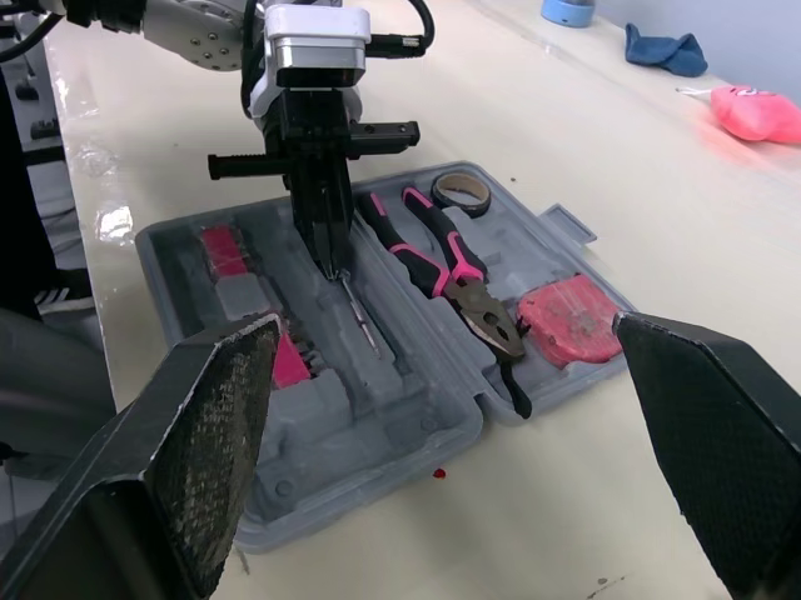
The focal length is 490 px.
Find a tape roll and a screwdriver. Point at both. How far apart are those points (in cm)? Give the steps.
Tape roll: pixel (448, 188), depth: about 36.1 cm
Screwdriver: pixel (343, 274), depth: about 28.9 cm
Offset across the image: about 9.6 cm
Depth offset = 36.1 - 28.9 = 7.2 cm
Distance = sqrt(offset across the image^2 + depth offset^2) = sqrt(9.6^2 + 7.2^2) = 12.0 cm
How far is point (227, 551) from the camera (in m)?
0.073
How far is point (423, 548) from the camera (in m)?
0.202
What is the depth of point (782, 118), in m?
0.489
